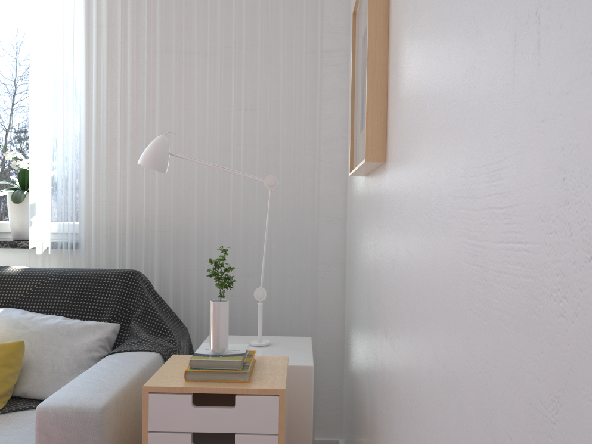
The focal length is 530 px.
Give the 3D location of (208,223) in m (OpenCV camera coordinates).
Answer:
(-0.38, 0.01, 2.32)

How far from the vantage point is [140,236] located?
7.59 feet

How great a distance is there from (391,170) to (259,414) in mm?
666

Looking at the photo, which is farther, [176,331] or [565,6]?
[176,331]

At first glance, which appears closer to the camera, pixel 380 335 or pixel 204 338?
pixel 380 335

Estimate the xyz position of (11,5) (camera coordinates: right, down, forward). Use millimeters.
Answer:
(-1415, -1079, 2647)

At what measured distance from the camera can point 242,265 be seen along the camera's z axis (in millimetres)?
2328

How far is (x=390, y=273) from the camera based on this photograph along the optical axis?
1.18m

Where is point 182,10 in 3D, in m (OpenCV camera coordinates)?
(-0.49, -0.91, 2.29)

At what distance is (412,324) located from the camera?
3.07 ft

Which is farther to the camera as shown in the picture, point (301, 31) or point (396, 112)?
point (301, 31)

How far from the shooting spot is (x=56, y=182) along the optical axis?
2317 millimetres

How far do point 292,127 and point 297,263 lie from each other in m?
0.59

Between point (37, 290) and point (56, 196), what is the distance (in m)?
0.48

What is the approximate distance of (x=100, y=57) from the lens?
2.30 metres

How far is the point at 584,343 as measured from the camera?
0.37m

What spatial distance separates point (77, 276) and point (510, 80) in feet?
6.27

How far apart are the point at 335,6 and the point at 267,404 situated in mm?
1797

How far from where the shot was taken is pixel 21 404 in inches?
64.4

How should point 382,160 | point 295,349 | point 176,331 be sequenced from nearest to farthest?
point 382,160 < point 295,349 < point 176,331

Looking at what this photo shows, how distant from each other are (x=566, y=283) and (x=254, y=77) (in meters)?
2.05

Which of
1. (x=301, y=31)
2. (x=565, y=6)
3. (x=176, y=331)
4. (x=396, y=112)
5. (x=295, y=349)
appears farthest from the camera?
(x=301, y=31)

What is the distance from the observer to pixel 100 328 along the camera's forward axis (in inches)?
71.8
